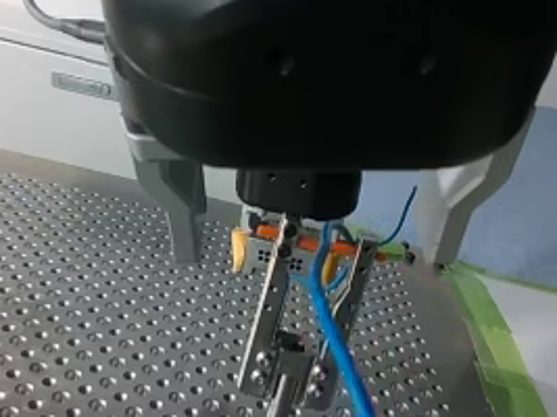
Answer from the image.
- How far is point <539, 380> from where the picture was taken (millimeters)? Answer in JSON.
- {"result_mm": 487}
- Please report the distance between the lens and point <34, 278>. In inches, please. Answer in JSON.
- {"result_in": 17.5}
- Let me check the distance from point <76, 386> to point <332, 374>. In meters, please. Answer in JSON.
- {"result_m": 0.198}
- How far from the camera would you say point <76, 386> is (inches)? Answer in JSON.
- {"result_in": 13.8}
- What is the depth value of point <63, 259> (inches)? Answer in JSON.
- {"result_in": 19.0}
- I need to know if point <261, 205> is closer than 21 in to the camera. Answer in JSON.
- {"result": true}
